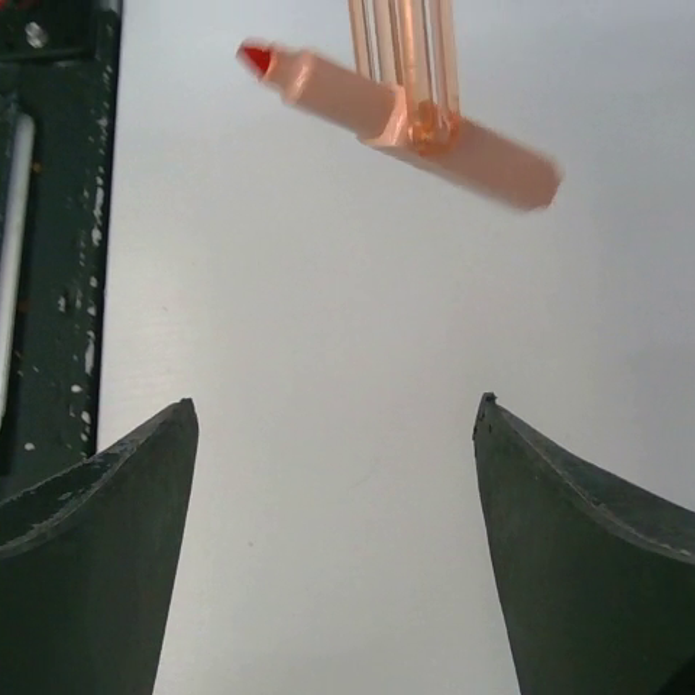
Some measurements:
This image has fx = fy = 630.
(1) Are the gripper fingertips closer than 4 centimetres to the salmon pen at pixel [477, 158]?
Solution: No
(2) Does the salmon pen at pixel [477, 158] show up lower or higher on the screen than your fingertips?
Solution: Higher
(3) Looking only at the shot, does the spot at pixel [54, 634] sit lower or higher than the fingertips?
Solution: Lower
